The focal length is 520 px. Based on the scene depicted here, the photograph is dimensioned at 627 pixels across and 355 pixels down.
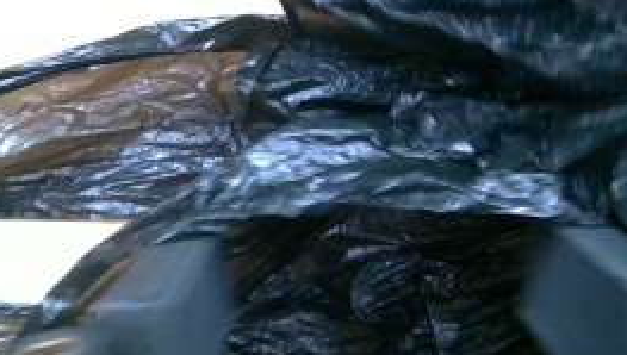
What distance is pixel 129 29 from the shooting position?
0.19m

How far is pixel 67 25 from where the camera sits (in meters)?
0.20

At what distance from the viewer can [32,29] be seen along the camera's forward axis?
19.7 cm

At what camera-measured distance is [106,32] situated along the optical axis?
0.20 m

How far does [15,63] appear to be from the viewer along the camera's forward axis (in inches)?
7.22
